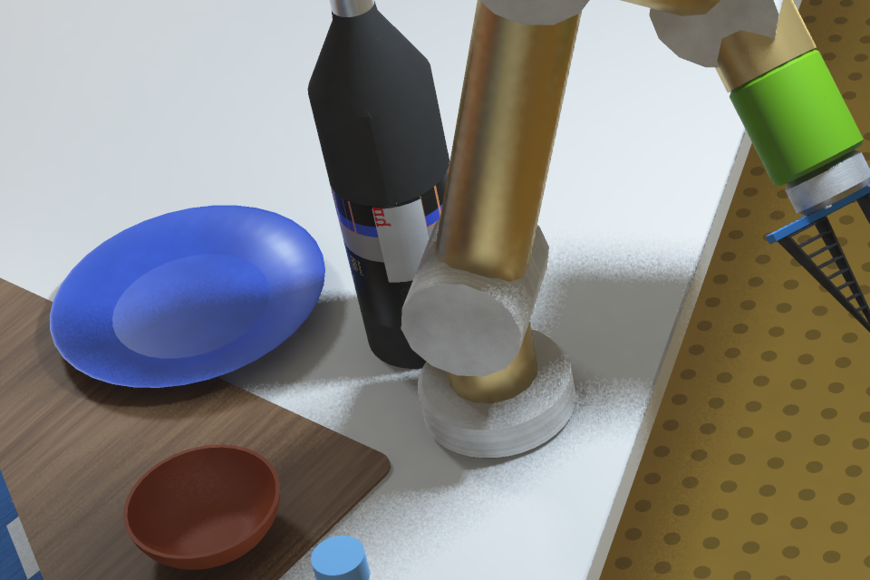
<question>Looking at this photo, is the plate @ (187, 296) farther from the camera than pixel (849, 530)? (Y/N)</question>
<answer>N.</answer>
<question>What's the distance from my viewpoint to pixel (254, 234)? I need it in m. Answer in a sentence.</question>
<answer>Pixel (254, 234) has a depth from the camera of 1.89 m.</answer>
<question>what is distance of the bottle @ (380, 162) to the camera
I need it in m. Answer in a sentence.</question>
<answer>The z-distance from the camera to the bottle @ (380, 162) is 1.63 m.</answer>
<question>Which of the bowl @ (203, 507) and pixel (229, 123) is at the front, depth-wise? Answer in a sentence.</question>
<answer>The nearer to the camera, of the bowl @ (203, 507) and pixel (229, 123), is the bowl @ (203, 507).</answer>
<question>Pixel (254, 234) is how far from the bowl @ (203, 507)? I need it in m. Answer in a sentence.</question>
<answer>The Euclidean distance from the bowl @ (203, 507) to pixel (254, 234) measures 0.30 m.</answer>
